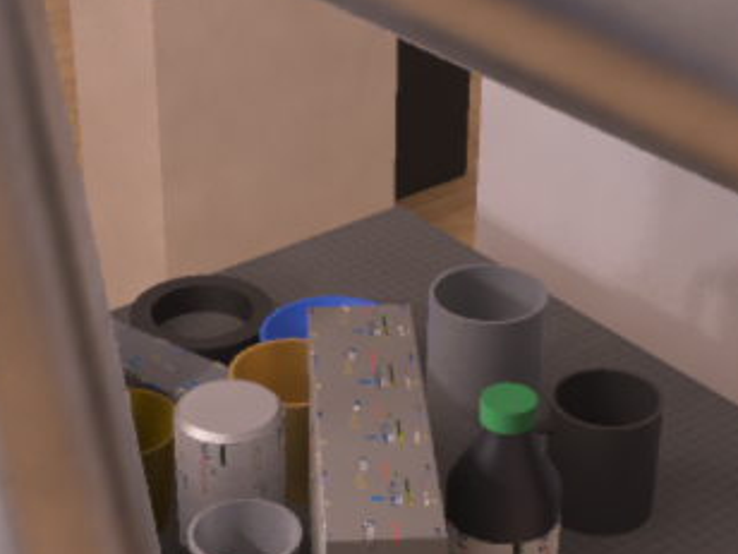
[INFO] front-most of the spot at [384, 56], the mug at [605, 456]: the mug at [605, 456]
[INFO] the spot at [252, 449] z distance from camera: 1.11 m
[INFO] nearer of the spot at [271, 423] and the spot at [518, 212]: the spot at [271, 423]
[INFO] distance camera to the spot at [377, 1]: 0.62 m
